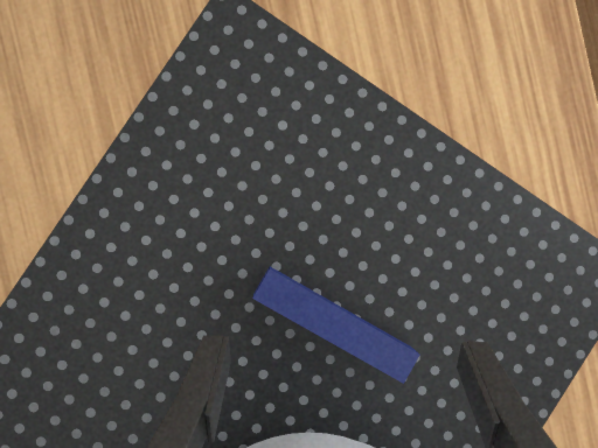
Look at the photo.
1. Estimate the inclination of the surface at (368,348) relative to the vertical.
90°
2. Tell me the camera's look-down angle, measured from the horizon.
86°
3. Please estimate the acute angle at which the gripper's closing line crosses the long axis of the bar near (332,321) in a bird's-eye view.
29°
